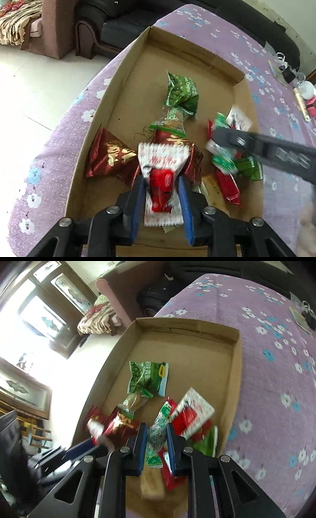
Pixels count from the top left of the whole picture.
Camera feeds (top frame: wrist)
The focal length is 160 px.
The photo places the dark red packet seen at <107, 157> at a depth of 12.3 centimeters.
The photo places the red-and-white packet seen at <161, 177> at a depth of 11.0 centimeters.
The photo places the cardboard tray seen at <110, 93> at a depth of 15.4 centimeters.
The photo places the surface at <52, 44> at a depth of 92.7 centimeters.
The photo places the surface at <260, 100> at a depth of 31.3 centimeters.
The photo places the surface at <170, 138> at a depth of 15.2 centimeters.
